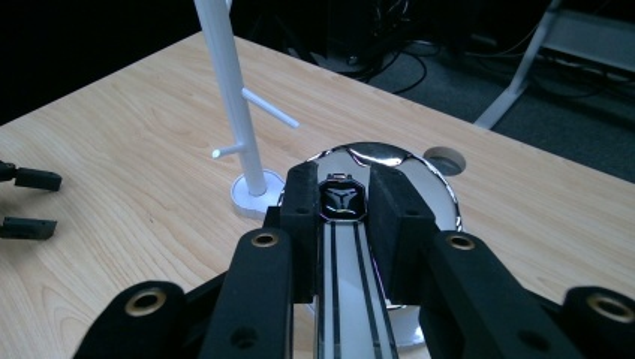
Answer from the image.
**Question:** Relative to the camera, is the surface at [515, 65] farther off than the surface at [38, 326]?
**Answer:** Yes

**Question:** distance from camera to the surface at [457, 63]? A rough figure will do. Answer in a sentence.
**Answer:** The surface at [457, 63] sits 69 in from the camera.

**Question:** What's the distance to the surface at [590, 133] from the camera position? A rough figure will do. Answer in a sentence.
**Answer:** The surface at [590, 133] is at a depth of 53 in.

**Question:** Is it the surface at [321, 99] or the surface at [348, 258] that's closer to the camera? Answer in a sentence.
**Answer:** Of the surface at [321, 99] and the surface at [348, 258], the camera is closer to the surface at [348, 258].

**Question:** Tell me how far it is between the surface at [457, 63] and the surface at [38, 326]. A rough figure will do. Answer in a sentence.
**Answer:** The distance of the surface at [457, 63] from the surface at [38, 326] is about 76 in.

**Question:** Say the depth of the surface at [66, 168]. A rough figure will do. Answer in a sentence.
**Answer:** From the look of it, the surface at [66, 168] is 16 in from the camera.

